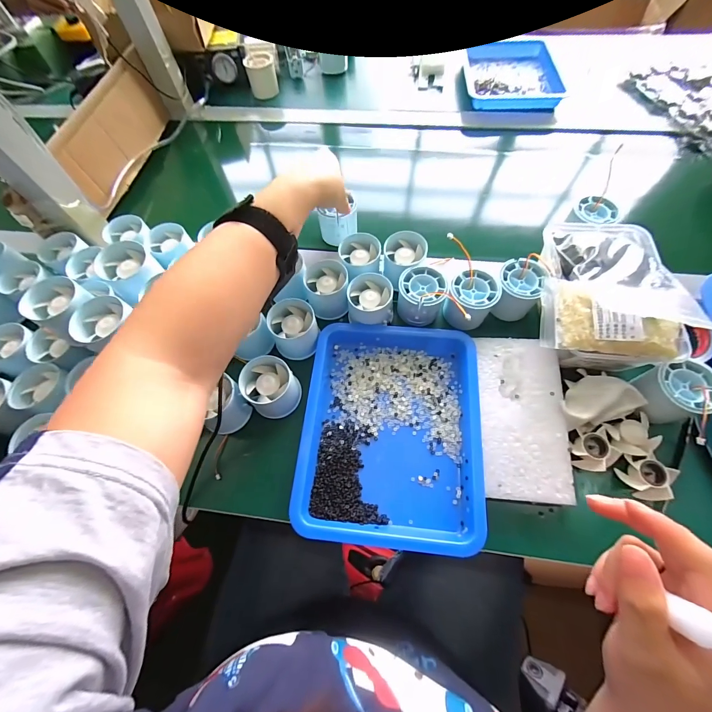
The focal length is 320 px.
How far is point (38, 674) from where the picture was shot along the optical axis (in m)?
0.112

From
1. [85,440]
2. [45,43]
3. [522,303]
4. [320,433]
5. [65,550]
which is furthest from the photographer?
[45,43]

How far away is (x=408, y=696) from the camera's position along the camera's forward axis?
0.205 metres

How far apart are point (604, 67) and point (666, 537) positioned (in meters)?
0.866

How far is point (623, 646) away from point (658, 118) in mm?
782

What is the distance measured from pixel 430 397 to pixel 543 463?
121mm

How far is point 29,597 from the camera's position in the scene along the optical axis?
0.388 feet

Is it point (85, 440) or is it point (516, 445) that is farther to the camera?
point (516, 445)

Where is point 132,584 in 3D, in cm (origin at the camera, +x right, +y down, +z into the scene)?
(-10.1, 10.3, 14.6)

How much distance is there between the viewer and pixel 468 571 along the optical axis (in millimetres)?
459

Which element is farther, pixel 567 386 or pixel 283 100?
pixel 283 100

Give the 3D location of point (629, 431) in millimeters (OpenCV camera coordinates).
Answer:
(270, 75, 318)

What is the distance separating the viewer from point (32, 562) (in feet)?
0.399

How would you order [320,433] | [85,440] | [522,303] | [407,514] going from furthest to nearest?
[522,303] > [320,433] > [407,514] > [85,440]

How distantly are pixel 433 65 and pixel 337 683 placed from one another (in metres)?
0.906

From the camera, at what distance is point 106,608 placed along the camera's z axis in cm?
13.8

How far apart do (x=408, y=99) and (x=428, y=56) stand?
3.85 inches

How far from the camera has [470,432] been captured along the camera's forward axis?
319 mm

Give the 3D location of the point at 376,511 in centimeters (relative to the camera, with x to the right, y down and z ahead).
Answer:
(2.0, 14.9, 30.9)

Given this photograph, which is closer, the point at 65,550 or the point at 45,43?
the point at 65,550

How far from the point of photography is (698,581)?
6.54 inches

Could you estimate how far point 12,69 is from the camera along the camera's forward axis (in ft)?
2.242

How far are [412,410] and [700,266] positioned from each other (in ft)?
2.080
